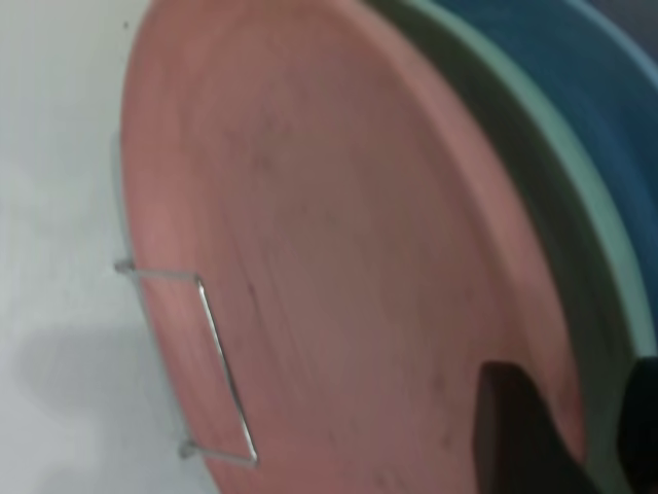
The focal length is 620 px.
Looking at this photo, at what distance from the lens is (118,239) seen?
0.942 ft

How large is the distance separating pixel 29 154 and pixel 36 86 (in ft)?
0.102

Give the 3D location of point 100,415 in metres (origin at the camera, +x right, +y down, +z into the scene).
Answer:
(-0.097, 0.071, 0.275)

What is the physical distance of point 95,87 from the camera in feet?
0.953

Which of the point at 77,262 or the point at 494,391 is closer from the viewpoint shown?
the point at 494,391

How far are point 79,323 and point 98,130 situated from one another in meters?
0.088

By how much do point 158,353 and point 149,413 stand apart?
27 millimetres

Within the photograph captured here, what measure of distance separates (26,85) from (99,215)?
6.4 cm

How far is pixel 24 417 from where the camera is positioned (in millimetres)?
262

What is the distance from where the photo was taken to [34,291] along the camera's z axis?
0.269m

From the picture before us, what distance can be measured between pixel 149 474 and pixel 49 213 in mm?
124

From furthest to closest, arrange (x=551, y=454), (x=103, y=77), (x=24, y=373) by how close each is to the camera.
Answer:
(x=103, y=77) > (x=24, y=373) > (x=551, y=454)

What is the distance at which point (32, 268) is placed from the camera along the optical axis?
10.63 inches

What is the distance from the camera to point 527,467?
8.9 centimetres

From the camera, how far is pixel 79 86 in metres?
0.287

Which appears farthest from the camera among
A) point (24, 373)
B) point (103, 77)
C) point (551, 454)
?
point (103, 77)

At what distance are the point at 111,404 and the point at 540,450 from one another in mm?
226

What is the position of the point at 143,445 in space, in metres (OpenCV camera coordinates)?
(-0.080, 0.086, 0.281)

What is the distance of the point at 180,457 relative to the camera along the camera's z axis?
0.287 m

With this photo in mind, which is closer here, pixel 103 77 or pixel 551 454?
pixel 551 454

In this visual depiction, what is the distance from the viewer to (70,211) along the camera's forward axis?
0.917 feet

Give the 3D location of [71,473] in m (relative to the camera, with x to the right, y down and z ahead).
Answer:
(-0.107, 0.094, 0.267)

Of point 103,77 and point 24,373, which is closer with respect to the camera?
point 24,373
